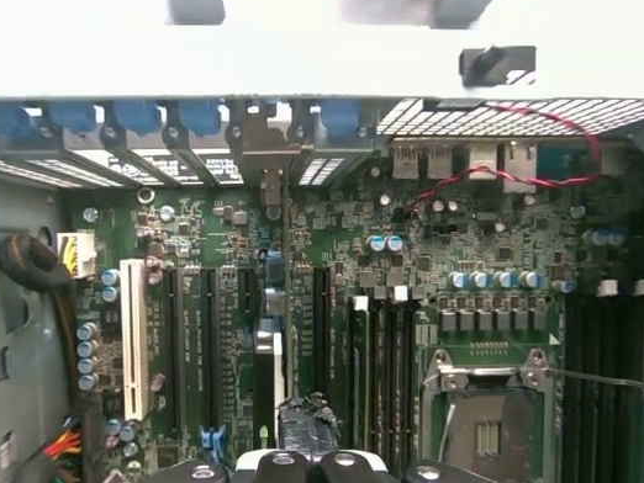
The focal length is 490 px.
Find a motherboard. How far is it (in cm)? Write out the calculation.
Position in the image: (379, 298)
Endpoints: (78, 319), (566, 331)
Span in pixels = √((566 − 78)² + (331 − 319)²) = 488 px
Actual span ≈ 27.5 cm
Distance from the camera = focal length × actual span ÷ span in pixels = 490 × 27.5 ÷ 488 = 27.6 cm
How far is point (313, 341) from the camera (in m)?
0.270
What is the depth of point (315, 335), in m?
0.269
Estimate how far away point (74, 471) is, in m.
0.247
